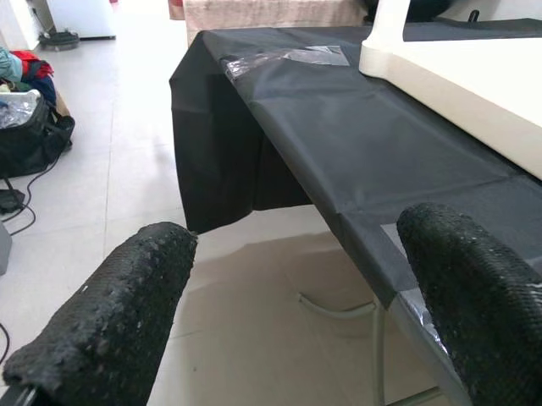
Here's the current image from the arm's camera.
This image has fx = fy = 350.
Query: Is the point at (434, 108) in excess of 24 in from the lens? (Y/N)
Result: N
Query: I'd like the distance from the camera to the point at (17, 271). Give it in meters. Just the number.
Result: 1.111
